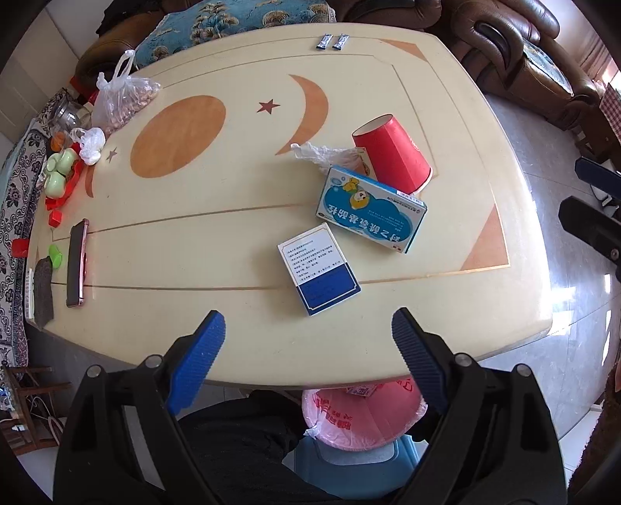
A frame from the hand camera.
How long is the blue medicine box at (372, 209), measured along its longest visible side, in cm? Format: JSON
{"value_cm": 11}

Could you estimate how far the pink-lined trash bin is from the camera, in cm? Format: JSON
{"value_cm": 48}

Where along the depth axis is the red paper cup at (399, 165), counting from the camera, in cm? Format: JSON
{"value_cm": 23}

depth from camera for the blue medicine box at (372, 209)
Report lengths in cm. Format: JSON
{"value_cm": 25}

